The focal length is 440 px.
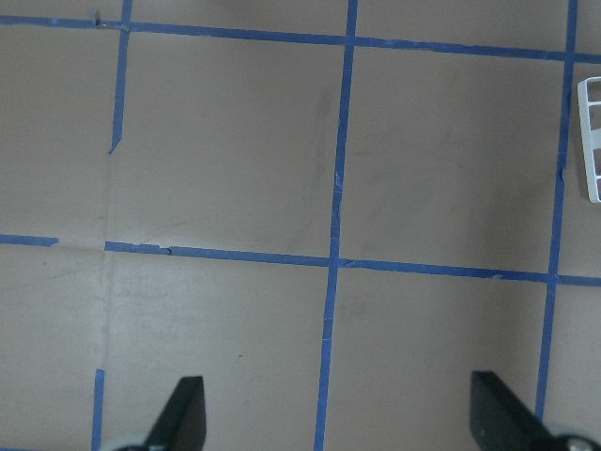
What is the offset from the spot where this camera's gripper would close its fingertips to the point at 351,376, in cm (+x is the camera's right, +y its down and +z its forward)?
(4.2, 10.8, 32.0)

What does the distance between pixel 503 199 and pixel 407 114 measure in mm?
140

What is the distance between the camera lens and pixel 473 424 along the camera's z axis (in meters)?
0.142

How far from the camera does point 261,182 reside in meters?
0.475

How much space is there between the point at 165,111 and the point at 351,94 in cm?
20.2

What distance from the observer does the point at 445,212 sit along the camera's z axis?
0.474m

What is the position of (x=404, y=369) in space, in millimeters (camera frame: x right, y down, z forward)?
(112, 158, 479)

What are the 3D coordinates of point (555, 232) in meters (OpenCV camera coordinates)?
(0.275, 0.008, 0.474)

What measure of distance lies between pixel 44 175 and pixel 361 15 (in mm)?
386

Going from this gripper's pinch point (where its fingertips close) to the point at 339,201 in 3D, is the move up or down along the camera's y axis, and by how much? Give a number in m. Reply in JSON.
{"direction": "up", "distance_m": 0.084}

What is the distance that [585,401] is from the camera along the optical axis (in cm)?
47.8

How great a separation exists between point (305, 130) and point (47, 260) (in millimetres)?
318

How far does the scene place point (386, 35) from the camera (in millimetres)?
470

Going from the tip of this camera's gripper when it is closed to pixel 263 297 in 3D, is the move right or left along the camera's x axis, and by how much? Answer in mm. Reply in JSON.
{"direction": "left", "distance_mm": 55}

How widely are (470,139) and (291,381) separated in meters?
0.328

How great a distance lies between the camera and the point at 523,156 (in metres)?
0.472

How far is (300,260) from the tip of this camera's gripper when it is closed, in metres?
0.318

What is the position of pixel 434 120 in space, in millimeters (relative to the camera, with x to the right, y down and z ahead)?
(142, -113, 472)

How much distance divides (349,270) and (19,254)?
1.197 feet

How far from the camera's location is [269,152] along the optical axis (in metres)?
0.475

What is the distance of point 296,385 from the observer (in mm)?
481

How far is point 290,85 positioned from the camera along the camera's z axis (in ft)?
1.550
